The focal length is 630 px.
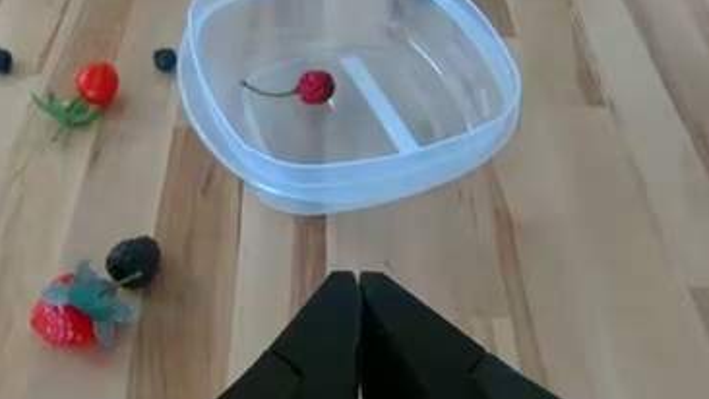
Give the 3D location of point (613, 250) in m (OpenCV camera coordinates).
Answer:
(0.134, 0.027, 0.337)

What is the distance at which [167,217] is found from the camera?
1.058 ft

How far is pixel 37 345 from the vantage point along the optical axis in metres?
0.274

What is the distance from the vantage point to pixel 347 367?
0.231 feet

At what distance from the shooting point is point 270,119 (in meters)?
0.371

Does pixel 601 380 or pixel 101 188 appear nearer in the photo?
pixel 601 380

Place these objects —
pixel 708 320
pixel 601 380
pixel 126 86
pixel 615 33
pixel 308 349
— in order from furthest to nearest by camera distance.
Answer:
pixel 615 33
pixel 126 86
pixel 708 320
pixel 601 380
pixel 308 349

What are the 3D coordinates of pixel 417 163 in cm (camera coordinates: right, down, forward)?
(3.0, -1.7, 30.6)

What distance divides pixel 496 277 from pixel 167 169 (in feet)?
0.605

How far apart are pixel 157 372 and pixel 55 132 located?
16.3cm

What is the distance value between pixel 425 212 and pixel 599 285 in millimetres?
94

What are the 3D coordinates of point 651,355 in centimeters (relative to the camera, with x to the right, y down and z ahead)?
(13.8, 7.3, 30.3)

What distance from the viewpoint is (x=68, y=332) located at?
0.871 ft

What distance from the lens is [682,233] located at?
34.9cm

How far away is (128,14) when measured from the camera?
0.419m

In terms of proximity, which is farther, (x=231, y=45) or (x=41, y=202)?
(x=231, y=45)

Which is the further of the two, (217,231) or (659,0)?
(659,0)

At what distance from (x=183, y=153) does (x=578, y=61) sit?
0.268 meters

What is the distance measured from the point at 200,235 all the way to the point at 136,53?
15.1 centimetres

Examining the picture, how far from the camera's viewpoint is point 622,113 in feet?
1.317

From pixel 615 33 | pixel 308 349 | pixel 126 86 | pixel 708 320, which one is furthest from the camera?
pixel 615 33

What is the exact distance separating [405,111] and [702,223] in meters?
0.175

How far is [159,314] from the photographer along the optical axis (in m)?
0.289
